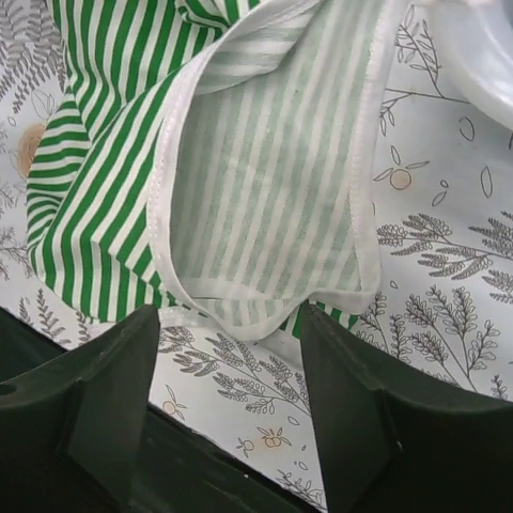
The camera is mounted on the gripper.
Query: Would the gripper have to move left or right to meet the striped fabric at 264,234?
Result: Going by the photo, right.
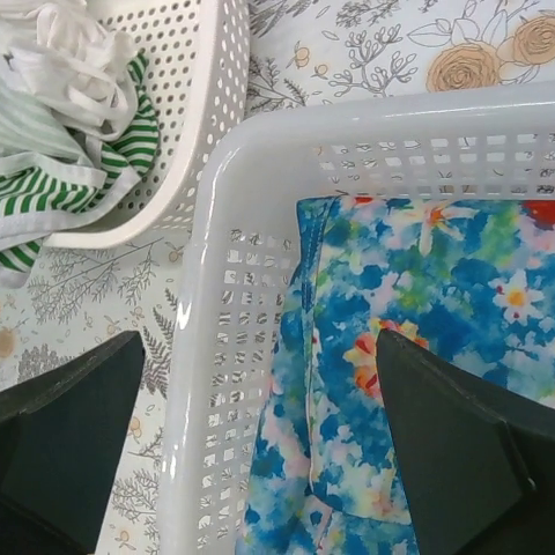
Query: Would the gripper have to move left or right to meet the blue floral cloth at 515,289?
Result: Going by the photo, right.
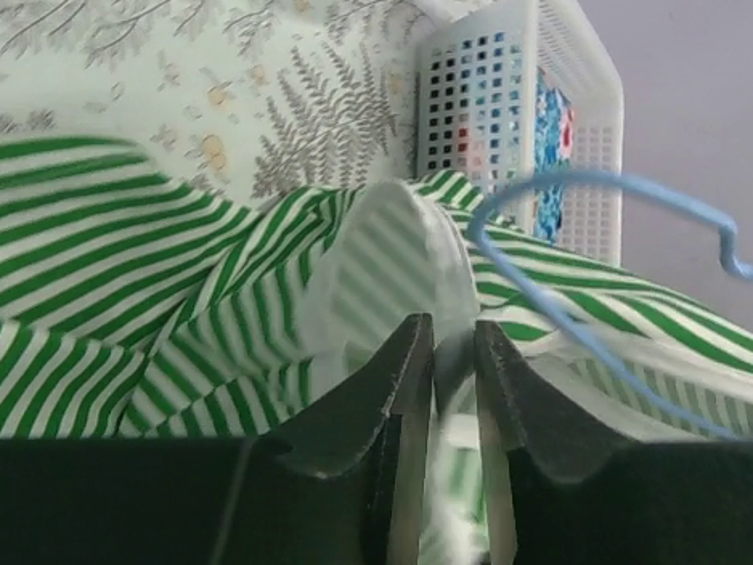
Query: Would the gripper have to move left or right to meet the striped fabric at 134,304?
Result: Going by the photo, left.
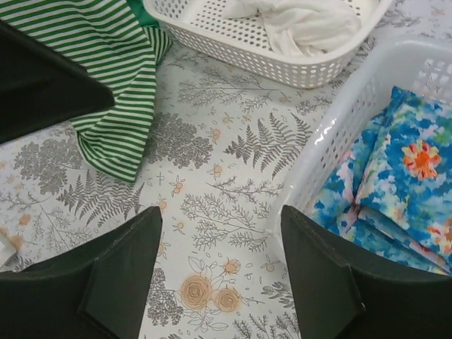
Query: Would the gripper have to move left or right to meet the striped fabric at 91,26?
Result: Going by the photo, left.
